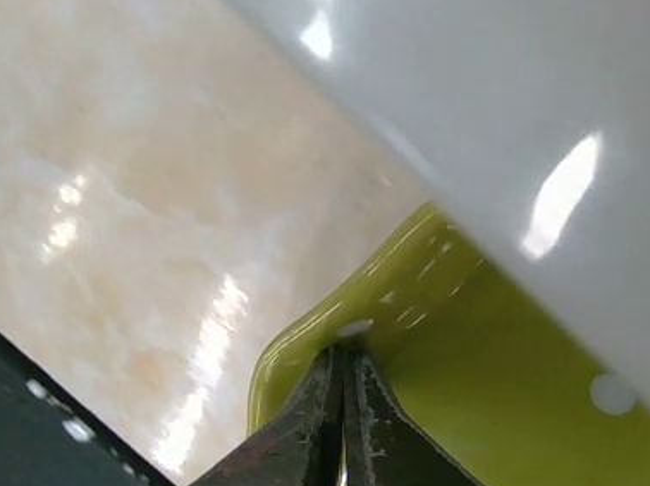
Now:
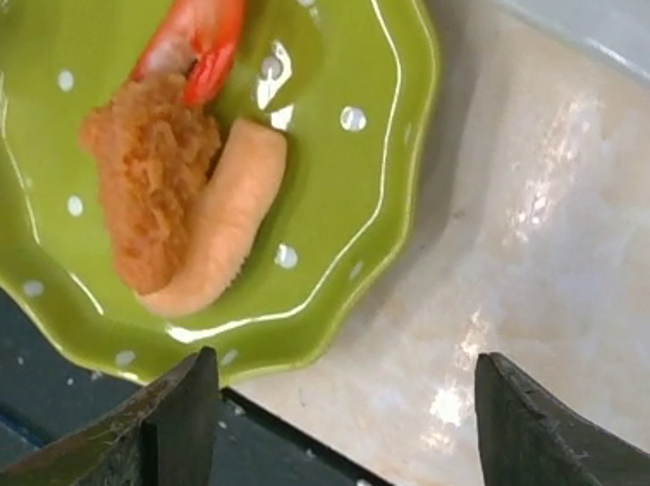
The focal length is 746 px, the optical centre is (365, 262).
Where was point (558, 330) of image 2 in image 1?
out of view
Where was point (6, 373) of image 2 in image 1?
out of view
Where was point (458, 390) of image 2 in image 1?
out of view
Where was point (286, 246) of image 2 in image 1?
out of view
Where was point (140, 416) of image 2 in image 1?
on the gripper
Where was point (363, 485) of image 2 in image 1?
out of view
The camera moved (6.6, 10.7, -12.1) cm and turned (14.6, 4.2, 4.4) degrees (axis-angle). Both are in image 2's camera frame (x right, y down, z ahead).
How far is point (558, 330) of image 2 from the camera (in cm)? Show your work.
Match in image 1: out of view, so can't triangulate
Depth ≈ 22.5 cm
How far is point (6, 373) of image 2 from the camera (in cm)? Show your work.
Match in image 1: out of view, so can't triangulate
Depth ≈ 31.3 cm
